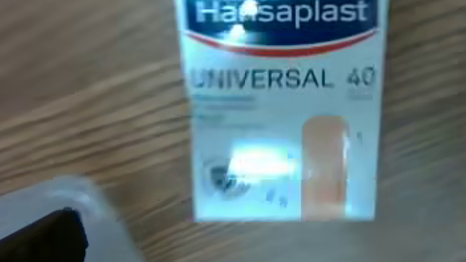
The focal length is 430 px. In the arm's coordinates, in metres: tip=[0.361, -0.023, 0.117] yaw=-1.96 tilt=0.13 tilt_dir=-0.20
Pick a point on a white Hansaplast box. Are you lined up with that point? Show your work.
White Hansaplast box: at (282, 32)
Going straight down, the gripper lands at: (289, 104)
Error right in the picture ≈ -0.002 m
Error up in the picture ≈ 0.029 m
Picture right, in the arm's axes = (cos(yaw), sin(yaw)) = (cos(-1.96), sin(-1.96)) = (-0.379, -0.925)
Picture up, in the arm's axes = (-sin(yaw), cos(yaw)) = (0.925, -0.379)
Move = error right * picture right + error up * picture up = -0.002 * (-0.379, -0.925) + 0.029 * (0.925, -0.379) = (0.028, -0.009) m
New position = tip + move = (0.361, -0.023) + (0.028, -0.009) = (0.389, -0.032) m
Length of the move = sqrt(0.028^2 + (-0.009)^2) = 0.029 m
Lined up (within 0.02 m)? 0.029 >= 0.02, so no
